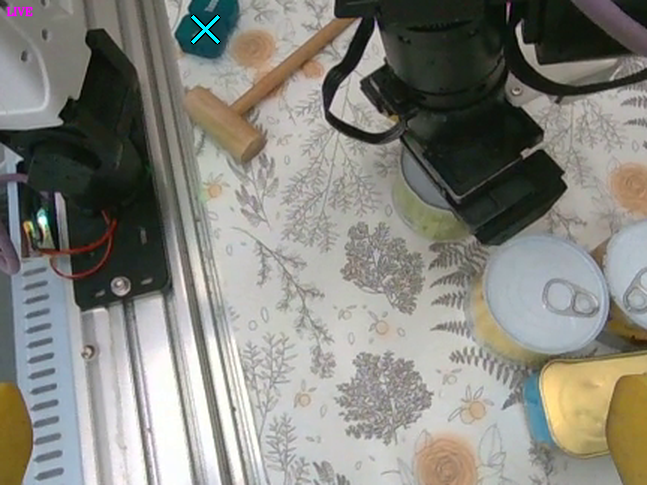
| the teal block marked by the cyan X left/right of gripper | Left |
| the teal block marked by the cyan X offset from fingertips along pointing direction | 44.0 cm |
